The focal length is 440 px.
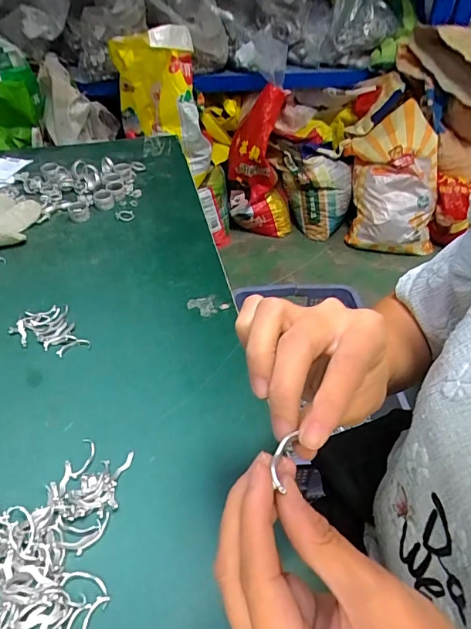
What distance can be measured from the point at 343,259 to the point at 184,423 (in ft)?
5.045

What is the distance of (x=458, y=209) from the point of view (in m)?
1.710

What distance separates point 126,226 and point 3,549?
0.412 m

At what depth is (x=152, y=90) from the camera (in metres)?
1.515

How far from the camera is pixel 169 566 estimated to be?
0.303m

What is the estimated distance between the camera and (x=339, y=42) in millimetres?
1725

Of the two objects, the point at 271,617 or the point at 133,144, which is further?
the point at 133,144

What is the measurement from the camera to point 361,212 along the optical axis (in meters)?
1.793

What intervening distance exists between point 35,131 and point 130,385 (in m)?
1.417

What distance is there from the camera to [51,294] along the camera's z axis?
498mm

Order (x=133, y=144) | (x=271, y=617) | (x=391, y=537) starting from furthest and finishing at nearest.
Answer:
(x=133, y=144), (x=391, y=537), (x=271, y=617)

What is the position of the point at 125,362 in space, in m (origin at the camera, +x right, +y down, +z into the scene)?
(-0.107, 0.047, 0.428)

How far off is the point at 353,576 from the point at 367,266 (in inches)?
66.46

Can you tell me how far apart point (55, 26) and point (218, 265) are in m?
1.571

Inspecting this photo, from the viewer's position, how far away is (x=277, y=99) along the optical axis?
5.078 feet

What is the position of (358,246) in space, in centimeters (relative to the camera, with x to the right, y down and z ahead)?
(51.8, -28.7, 184.5)

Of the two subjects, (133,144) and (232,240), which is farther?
(232,240)

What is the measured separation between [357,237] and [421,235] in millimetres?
257

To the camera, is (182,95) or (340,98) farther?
(340,98)

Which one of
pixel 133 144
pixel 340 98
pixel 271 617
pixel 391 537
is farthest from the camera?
pixel 340 98

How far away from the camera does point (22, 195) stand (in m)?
0.651

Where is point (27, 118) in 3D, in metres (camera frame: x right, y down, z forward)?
(-0.706, -0.665, 1.490)

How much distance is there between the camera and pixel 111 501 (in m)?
0.330
